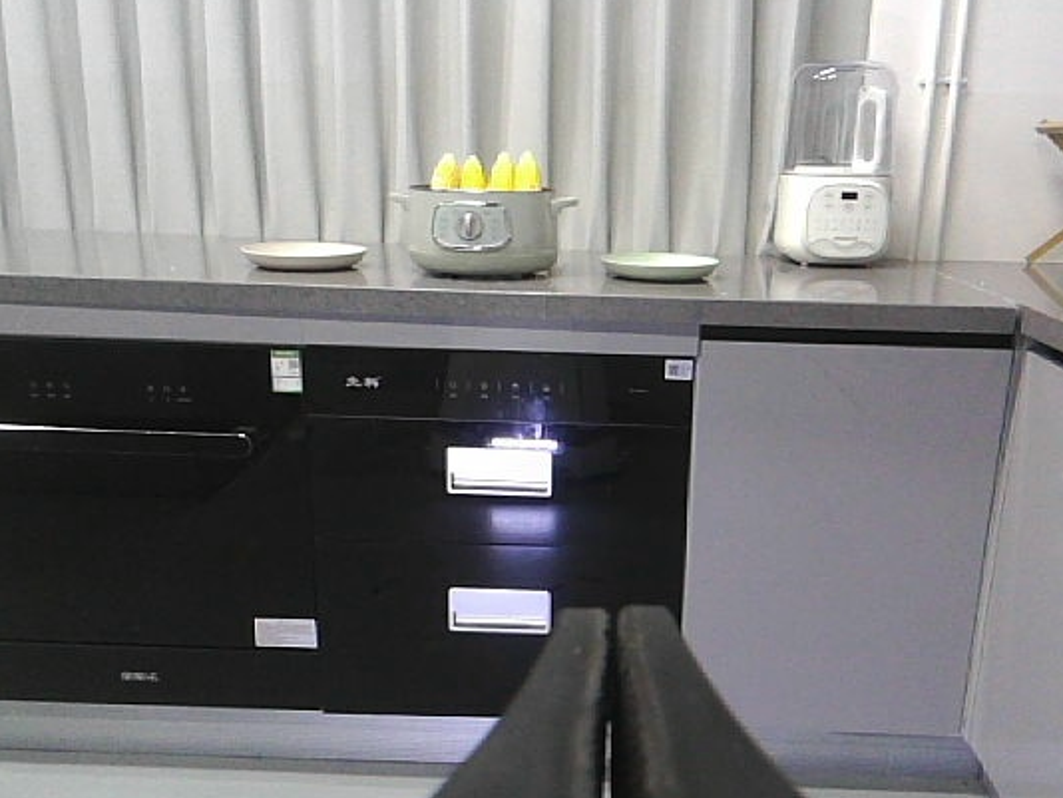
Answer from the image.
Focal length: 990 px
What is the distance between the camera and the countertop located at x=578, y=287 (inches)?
59.0 inches

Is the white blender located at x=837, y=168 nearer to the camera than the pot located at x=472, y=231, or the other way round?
the pot

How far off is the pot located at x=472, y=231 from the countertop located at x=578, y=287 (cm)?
17.9 centimeters

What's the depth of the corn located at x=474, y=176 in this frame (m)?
1.658 meters

